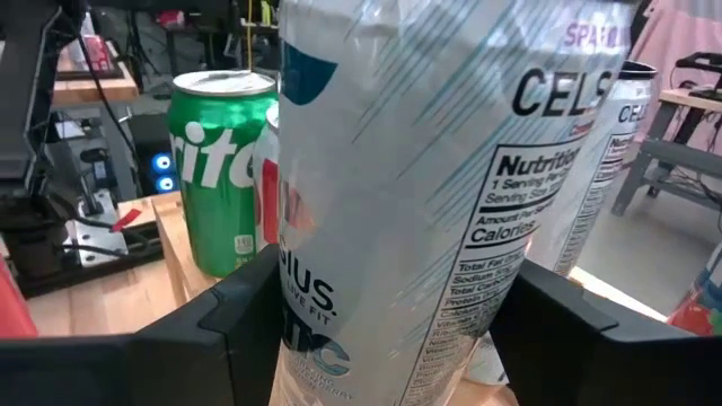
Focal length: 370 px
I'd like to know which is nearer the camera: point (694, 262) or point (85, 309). point (85, 309)
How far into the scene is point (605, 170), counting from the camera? ~5.0 inches
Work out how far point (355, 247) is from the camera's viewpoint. ~2.4 inches
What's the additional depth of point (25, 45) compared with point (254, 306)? ~13.5 inches
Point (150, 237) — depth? ~20.1 inches
